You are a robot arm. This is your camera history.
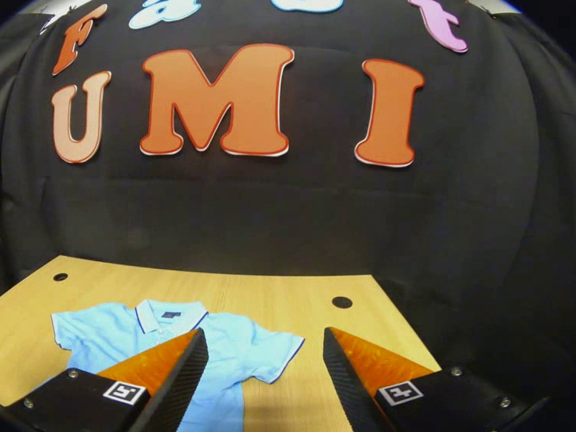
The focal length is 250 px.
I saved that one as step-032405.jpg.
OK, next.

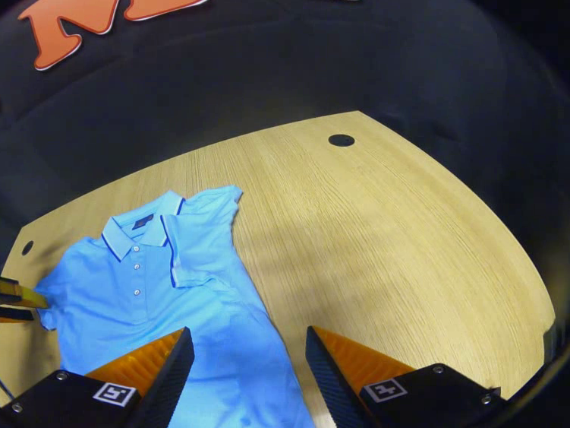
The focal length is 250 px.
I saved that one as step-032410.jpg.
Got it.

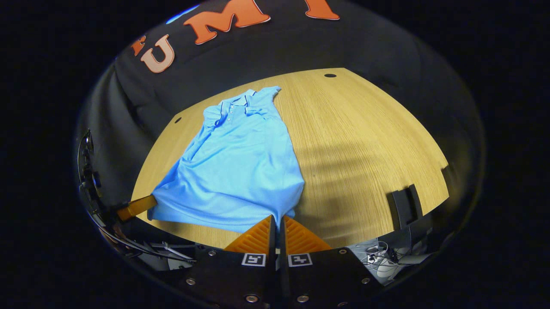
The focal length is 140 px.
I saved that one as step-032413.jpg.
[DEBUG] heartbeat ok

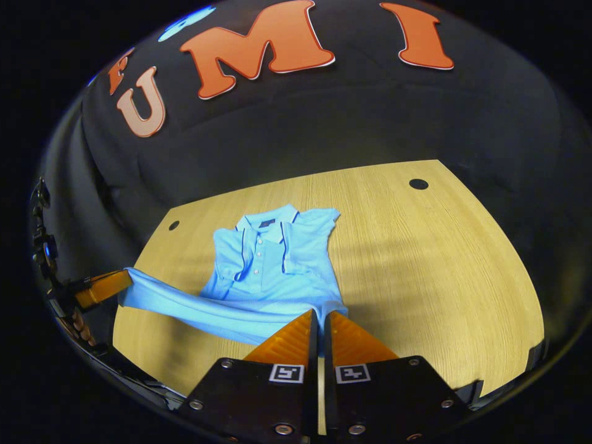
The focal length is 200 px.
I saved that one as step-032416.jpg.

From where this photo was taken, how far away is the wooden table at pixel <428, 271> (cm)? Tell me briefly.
Roughly 25.8 cm.
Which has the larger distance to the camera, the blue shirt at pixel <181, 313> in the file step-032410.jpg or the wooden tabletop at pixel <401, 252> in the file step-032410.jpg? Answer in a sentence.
The wooden tabletop is the farther one.
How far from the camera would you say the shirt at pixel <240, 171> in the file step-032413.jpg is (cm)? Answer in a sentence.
I'd estimate 25.3 cm.
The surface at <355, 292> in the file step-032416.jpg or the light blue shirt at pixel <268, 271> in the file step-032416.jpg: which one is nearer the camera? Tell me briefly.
Closer: the surface at <355, 292> in the file step-032416.jpg
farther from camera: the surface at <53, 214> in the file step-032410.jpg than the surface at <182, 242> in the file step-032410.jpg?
yep
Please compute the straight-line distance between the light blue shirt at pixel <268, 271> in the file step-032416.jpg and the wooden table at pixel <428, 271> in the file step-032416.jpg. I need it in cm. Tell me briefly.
approx 27.9 cm
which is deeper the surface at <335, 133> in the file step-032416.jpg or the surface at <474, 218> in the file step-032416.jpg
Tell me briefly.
Farther: the surface at <335, 133> in the file step-032416.jpg
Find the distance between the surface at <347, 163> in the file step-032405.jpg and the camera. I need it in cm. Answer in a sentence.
I'd say 55.7 cm.
